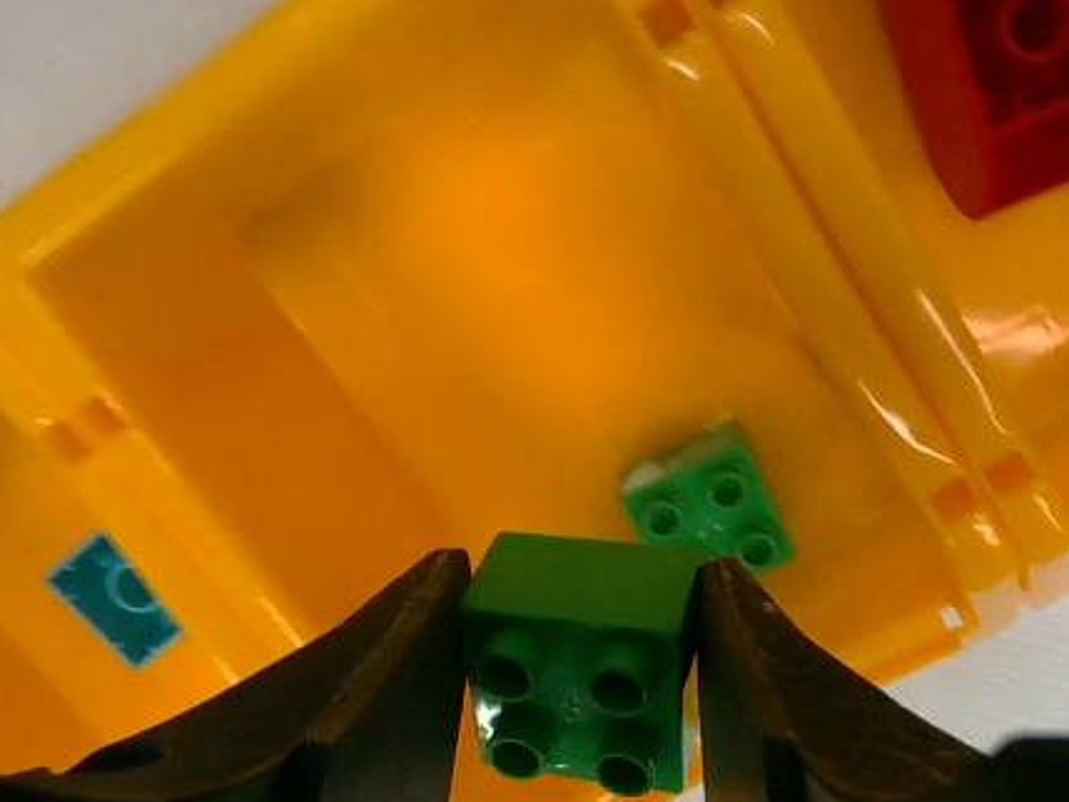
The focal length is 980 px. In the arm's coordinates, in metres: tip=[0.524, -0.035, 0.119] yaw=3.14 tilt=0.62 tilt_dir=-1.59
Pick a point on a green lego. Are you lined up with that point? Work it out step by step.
Green lego: pixel (569, 621)
Spot straight below the gripper: (577, 574)
Error right in the picture ≈ 0.000 m
Error up in the picture ≈ 0.004 m
Picture right, in the arm's axes = (cos(yaw), sin(yaw)) = (cos(3.14), sin(3.14)) = (-1.000, 0.002)
Picture up, in the arm's axes = (-sin(yaw), cos(yaw)) = (-0.002, -1.000)
Move = error right × picture right + error up × picture up = 0.000 × (-1.000, 0.002) + 0.004 × (-0.002, -1.000) = (0.000, -0.004) m
Target = tip + move = (0.524, -0.035) + (0.000, -0.004) = (0.524, -0.039) m
Distance to move = √(0.000² + (-0.004)²) = 0.004 m
Lined up (within 0.02 m)? 0.004 < 0.02, so yes
